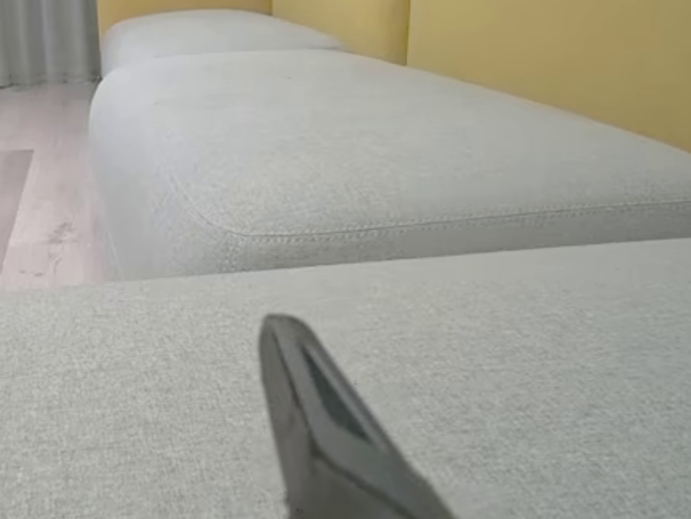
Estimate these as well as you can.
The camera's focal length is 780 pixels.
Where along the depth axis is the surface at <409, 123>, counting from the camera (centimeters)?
roughly 91.7 cm
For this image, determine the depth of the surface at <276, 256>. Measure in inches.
roughly 26.7 in
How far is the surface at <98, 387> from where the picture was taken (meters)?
roughly 0.330 m
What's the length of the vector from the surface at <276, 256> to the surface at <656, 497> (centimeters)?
roughly 42.2 cm
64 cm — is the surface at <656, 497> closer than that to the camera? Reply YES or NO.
YES
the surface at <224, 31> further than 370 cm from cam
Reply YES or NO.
NO
